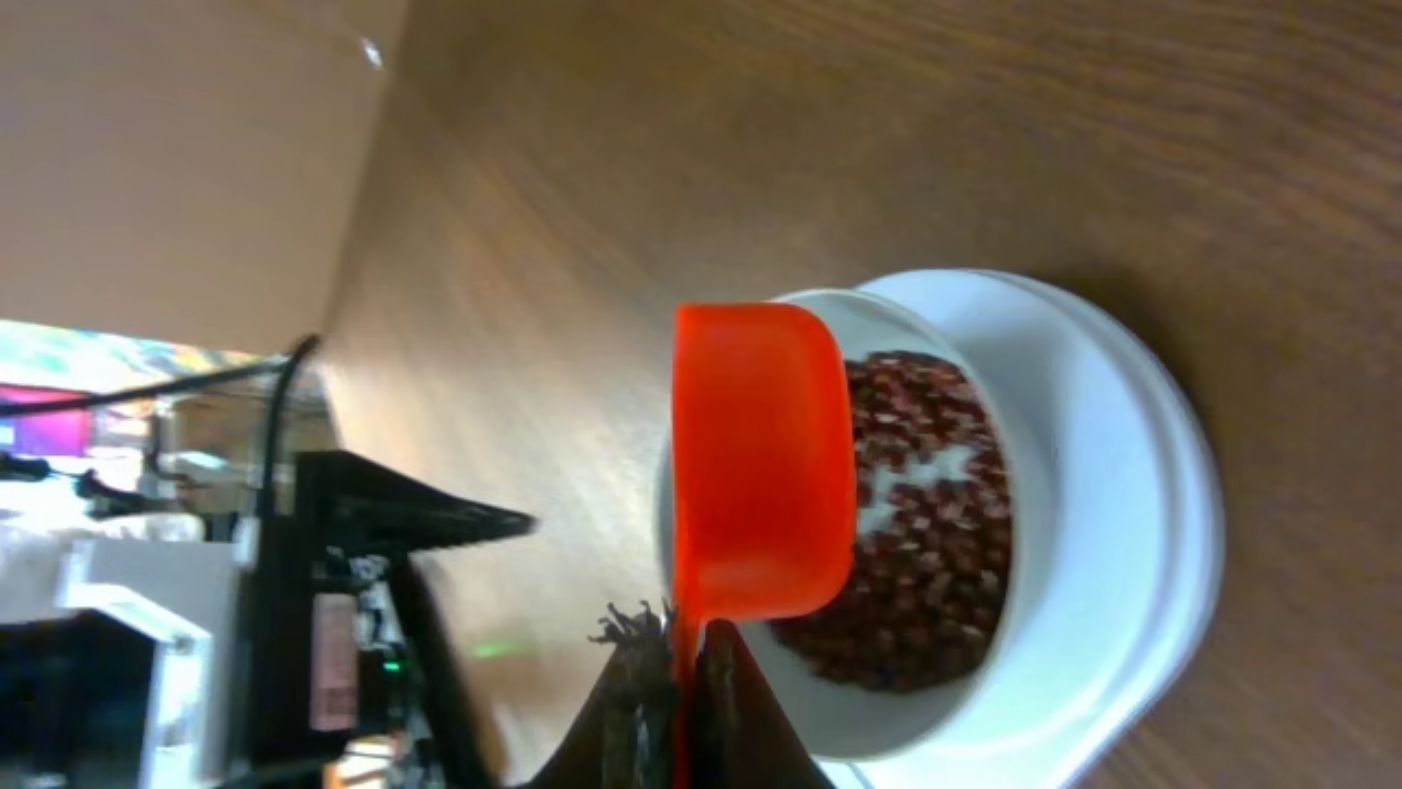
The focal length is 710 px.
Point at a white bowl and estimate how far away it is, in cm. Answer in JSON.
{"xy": [859, 724], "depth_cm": 18.9}
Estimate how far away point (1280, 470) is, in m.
0.18
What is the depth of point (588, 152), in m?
0.46
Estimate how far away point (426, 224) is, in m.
0.67
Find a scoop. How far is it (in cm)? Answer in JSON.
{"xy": [761, 417], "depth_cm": 10.4}
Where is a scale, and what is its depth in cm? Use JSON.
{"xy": [1107, 636], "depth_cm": 17.2}
